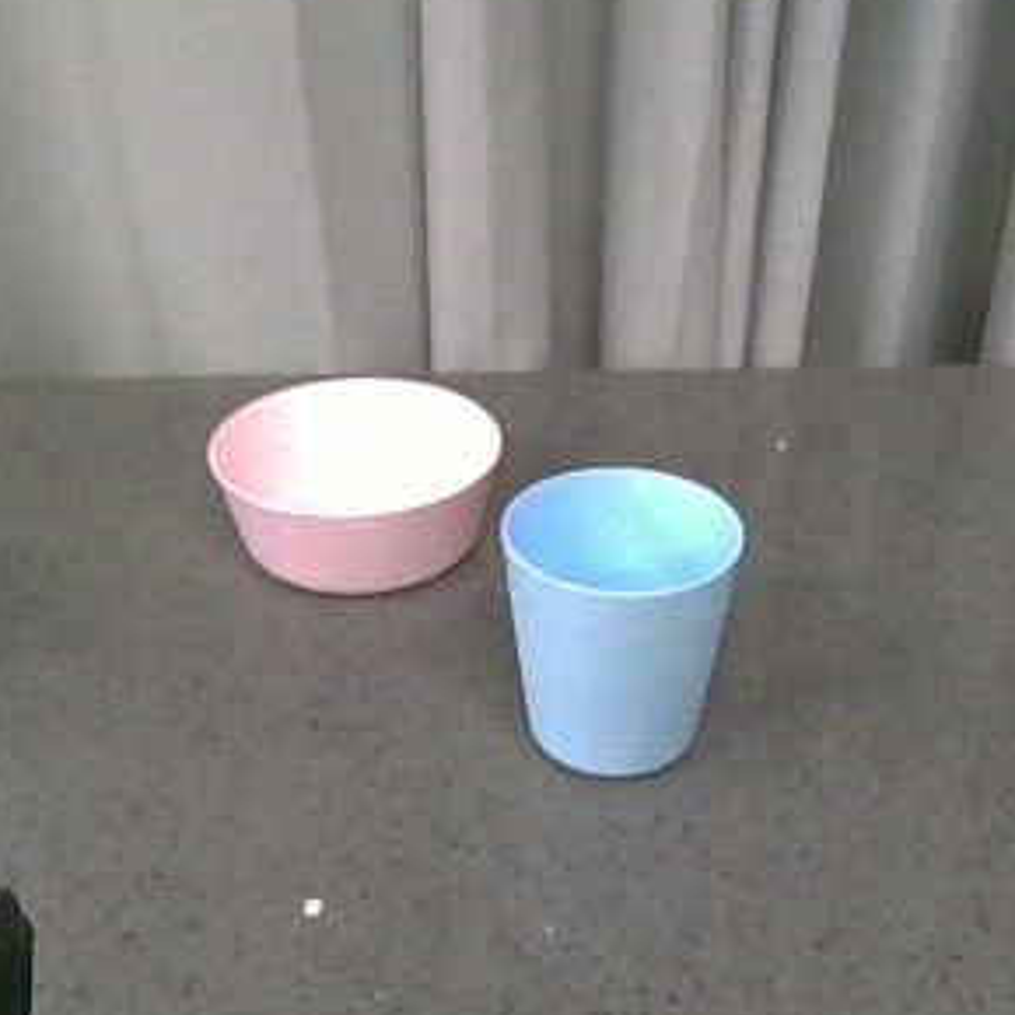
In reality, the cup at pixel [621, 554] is 6.5 cm wide.
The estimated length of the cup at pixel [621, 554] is 10.4 cm.
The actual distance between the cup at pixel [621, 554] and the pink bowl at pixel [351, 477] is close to 18.6 cm.
